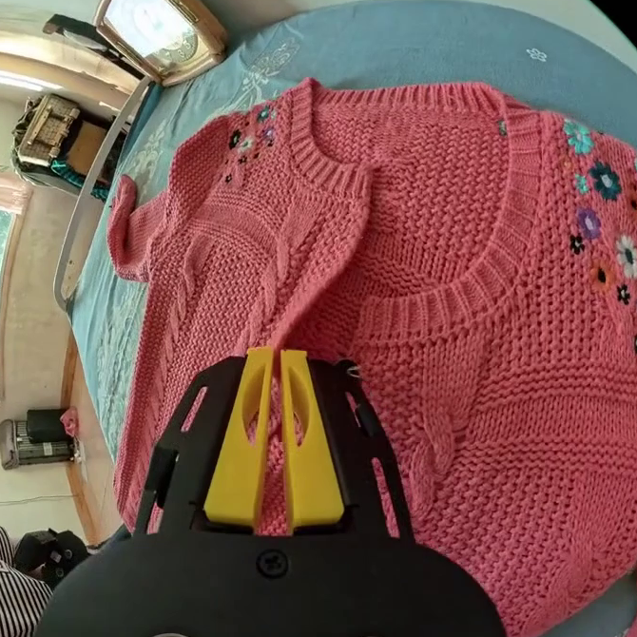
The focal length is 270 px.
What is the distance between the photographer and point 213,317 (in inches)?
8.84

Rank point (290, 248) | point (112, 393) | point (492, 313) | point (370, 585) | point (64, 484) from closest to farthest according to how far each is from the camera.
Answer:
point (370, 585), point (492, 313), point (290, 248), point (112, 393), point (64, 484)

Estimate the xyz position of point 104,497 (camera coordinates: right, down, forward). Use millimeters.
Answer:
(-1955, 1625, 1532)

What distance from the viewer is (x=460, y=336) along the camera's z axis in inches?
5.25

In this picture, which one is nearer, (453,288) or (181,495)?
(181,495)

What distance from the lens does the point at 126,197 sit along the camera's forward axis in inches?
15.96

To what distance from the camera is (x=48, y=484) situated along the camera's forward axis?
1.634m

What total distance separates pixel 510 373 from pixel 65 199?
9.815 ft

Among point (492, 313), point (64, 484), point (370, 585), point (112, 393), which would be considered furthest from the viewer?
point (64, 484)

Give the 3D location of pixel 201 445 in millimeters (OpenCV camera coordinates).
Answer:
(-33, 36, 64)

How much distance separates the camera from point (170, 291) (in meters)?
0.246

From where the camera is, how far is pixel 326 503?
0.057 meters

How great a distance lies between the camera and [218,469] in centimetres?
5.9

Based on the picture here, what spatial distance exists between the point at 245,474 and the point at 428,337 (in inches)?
4.63

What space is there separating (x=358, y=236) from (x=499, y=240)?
0.085 m

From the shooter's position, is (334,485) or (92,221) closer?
(334,485)

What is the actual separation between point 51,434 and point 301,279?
3.785m

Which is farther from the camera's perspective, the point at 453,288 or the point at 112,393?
the point at 112,393

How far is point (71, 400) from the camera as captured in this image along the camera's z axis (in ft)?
7.216

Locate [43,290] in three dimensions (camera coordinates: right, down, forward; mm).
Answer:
(-2667, -408, 1701)

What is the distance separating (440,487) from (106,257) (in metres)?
0.683

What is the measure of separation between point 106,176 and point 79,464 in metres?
3.085

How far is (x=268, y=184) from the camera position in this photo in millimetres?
219
